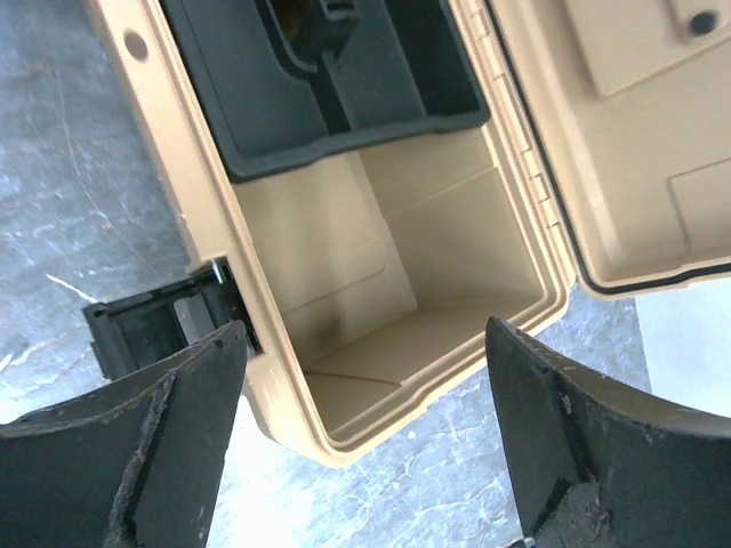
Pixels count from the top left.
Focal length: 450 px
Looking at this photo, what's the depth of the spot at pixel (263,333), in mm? 212
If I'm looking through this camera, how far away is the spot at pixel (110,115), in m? 0.350
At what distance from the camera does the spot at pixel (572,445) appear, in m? 0.086
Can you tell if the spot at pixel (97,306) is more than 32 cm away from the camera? nope
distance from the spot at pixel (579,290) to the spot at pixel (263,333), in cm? 54.5
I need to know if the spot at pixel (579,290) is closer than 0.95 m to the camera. yep
